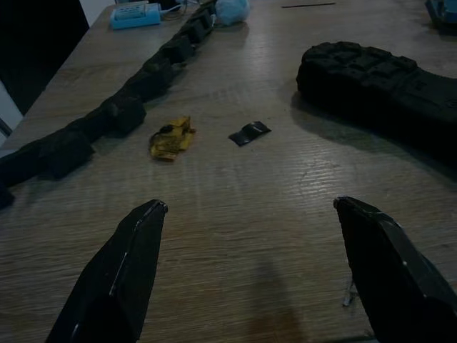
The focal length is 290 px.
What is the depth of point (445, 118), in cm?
20.1
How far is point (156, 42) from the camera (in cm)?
44.6
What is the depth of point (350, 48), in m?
0.274
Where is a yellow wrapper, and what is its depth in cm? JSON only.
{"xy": [171, 138], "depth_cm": 24.8}
